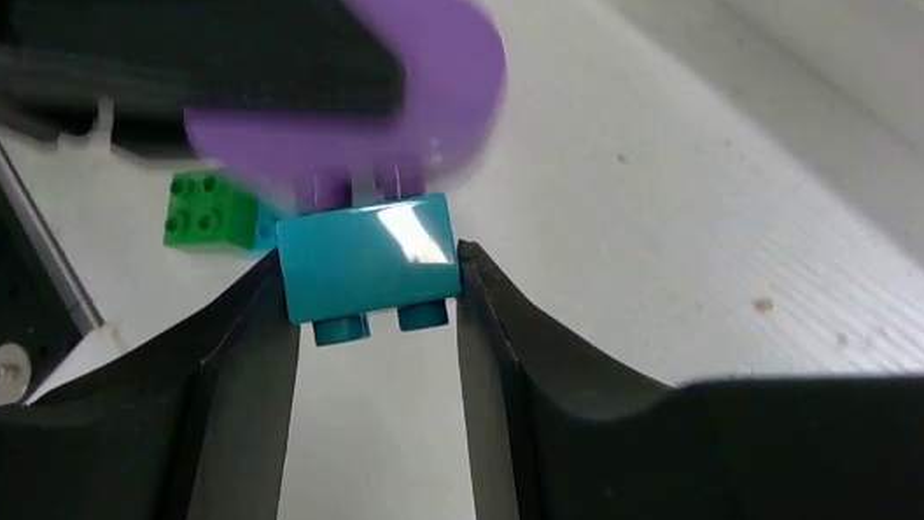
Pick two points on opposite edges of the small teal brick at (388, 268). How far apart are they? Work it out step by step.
Actual span ≈ 3.1 cm
Edge pixels: (285, 285), (456, 257)
Span in pixels = √((456 − 285)² + (285 − 257)²) = 173 px
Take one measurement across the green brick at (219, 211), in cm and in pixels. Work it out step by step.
Actual span ≈ 3.6 cm
Edge pixels: (168, 207), (255, 215)
Span in pixels = √((255 − 168)² + (215 − 207)²) = 87 px
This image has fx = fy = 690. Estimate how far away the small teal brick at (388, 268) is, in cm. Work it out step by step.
Depth = focal length × actual span ÷ span in pixels = 690 × 3.1 ÷ 173 = 12.4 cm
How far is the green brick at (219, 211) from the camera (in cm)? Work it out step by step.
Depth = focal length × actual span ÷ span in pixels = 690 × 3.6 ÷ 87 = 28.6 cm
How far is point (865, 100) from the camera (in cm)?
22.9
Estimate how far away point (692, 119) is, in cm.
25.8
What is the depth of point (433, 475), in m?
0.255
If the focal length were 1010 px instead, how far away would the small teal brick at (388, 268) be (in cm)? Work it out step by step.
Depth = focal length × actual span ÷ span in pixels = 1010 × 3.1 ÷ 173 = 18.1 cm
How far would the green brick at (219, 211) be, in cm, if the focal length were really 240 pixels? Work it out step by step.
Depth = focal length × actual span ÷ span in pixels = 240 × 3.6 ÷ 87 = 9.9 cm
